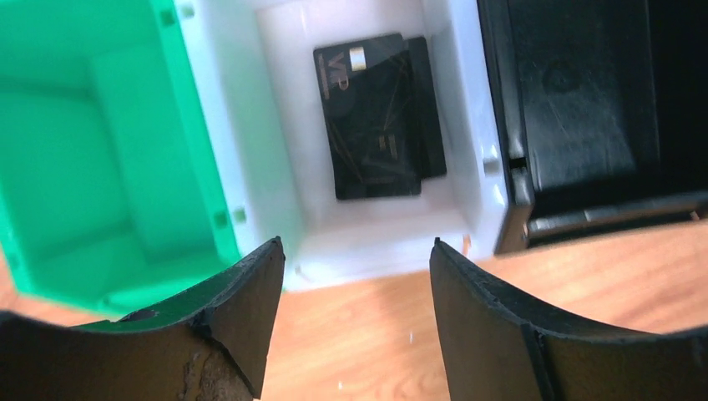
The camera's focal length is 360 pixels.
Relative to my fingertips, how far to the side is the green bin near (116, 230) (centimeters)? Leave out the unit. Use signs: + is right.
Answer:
-15.7
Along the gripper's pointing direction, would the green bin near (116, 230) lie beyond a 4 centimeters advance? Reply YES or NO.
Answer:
YES.
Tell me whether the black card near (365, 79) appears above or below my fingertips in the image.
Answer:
Above.
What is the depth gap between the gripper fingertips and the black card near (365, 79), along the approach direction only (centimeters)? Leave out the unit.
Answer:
11.1
